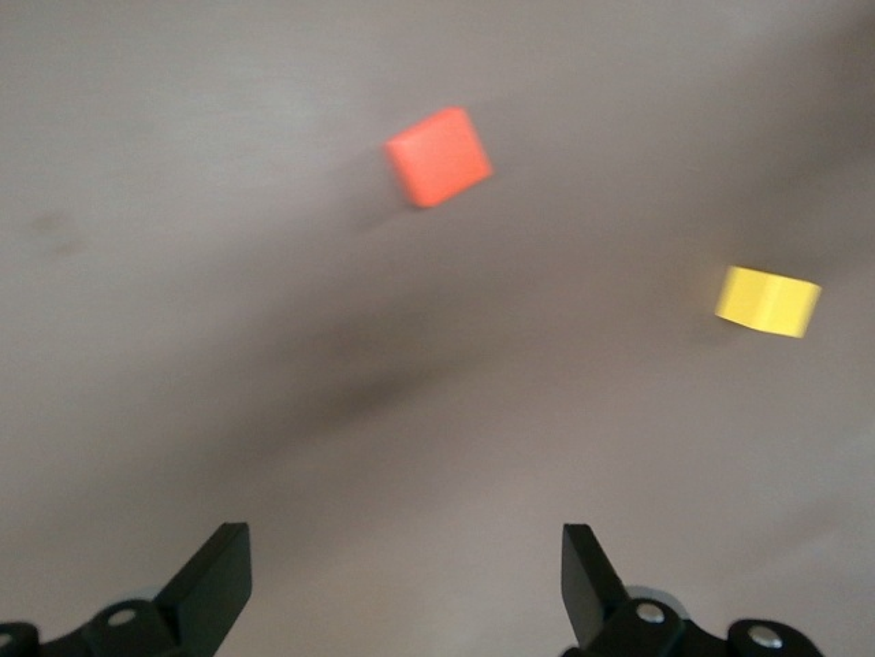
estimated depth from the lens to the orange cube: 35.0 centimeters
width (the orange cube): 5.9 centimeters
